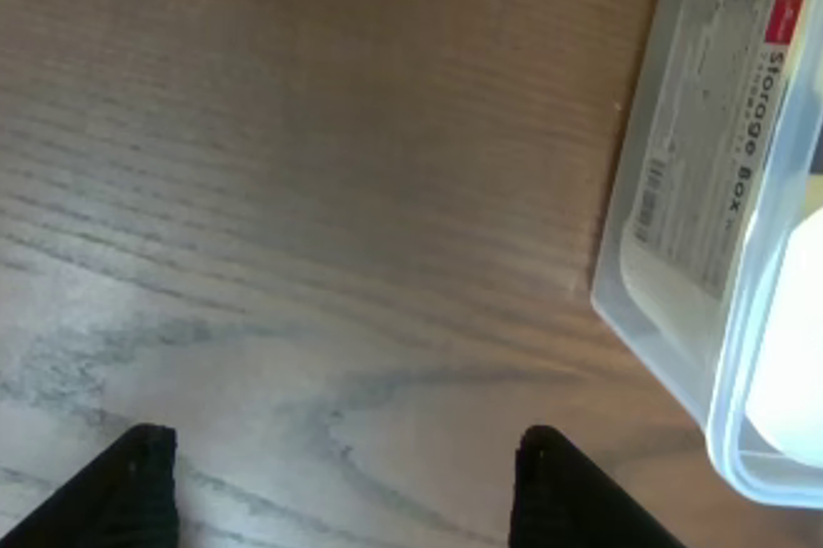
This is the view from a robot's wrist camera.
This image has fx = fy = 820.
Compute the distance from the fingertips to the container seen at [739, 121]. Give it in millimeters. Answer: 159 millimeters
